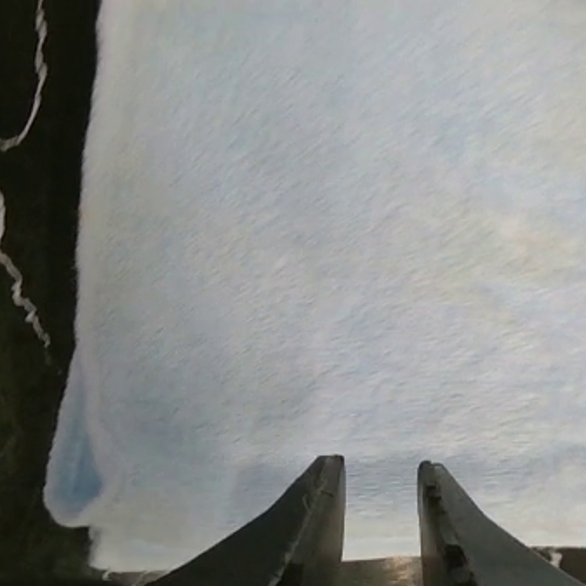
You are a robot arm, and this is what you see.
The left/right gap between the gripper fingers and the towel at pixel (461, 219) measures 2.4 centimetres right.
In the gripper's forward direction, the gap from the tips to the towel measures 9.3 centimetres.
